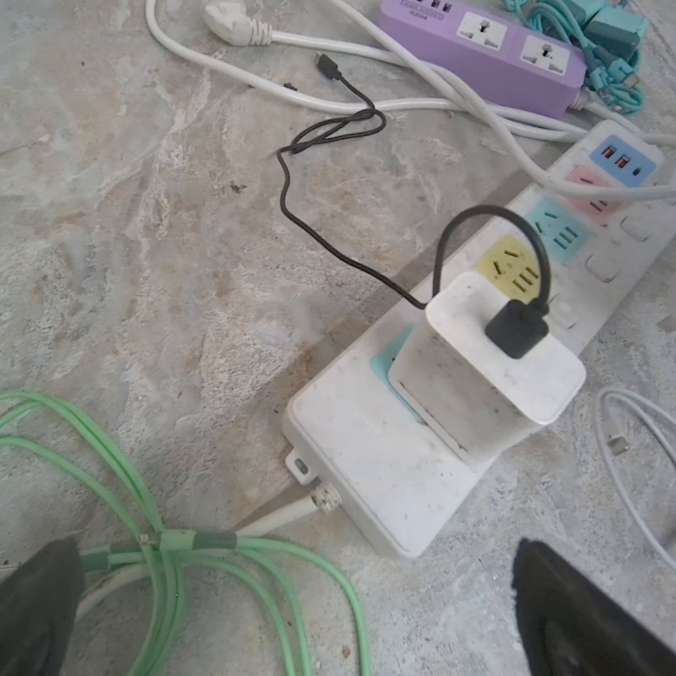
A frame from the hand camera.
(1) Moving the white power strip horizontally to reach the white adapter box seen at (487,398): right or left?
Solution: right
(2) Determine whether a 5.3 centimetres forward translation of the gripper leaves the fingertips short of the point level with the white power strip.
Solution: yes
